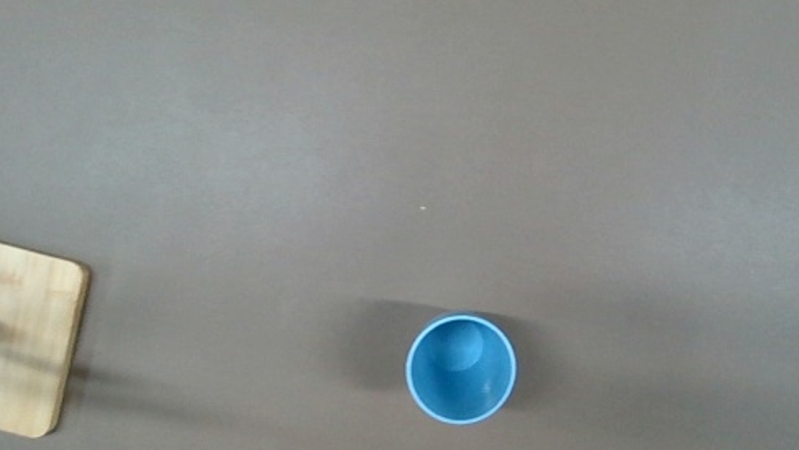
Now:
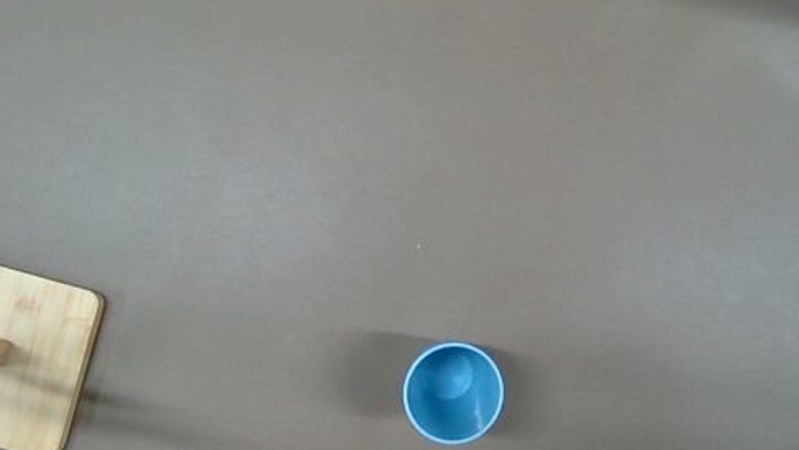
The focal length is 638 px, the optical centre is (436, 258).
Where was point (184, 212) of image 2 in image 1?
[169, 175]
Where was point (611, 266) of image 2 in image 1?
[633, 226]
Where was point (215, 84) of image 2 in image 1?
[196, 33]
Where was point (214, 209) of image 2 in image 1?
[200, 171]
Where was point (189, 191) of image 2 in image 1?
[173, 152]
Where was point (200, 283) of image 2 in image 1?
[190, 251]
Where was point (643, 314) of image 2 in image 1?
[668, 278]
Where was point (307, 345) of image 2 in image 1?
[306, 316]
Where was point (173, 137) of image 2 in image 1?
[153, 93]
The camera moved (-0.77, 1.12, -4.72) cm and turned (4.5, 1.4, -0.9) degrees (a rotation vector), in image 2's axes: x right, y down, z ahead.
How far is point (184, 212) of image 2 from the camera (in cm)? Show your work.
In image 1: (169, 175)
Lens distortion: small
Corrected for the turn = (169, 175) rotated by (-4.5, -1.4, 0.9) degrees = (153, 221)
Shift in x = 153 - 184 = -31 px
Pixels from centre = 153 - 436 = -283 px
Depth = (focal length · move right - pixels from centre · move ahead) / shift = (638 · (-0.77) - (-283) · (-4.72)) / (-31) = (-491.26 - 1335.76) / (-31) = -1827.02 / (-31) = 58.9 cm
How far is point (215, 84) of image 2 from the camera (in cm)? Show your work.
In image 1: (196, 33)
Lens distortion: small
Corrected for the turn = (196, 33) rotated by (-4.5, -1.4, 0.9) degrees = (187, 82)
Shift in x = 187 - 215 = -28 px
Pixels from centre = 187 - 436 = -249 px
Depth = (focal length · move right - pixels from centre · move ahead) / shift = (638 · (-0.77) - (-249) · (-4.72)) / (-28) = (-491.26 - 1175.28) / (-28) = -1666.54 / (-28) = 59.5 cm
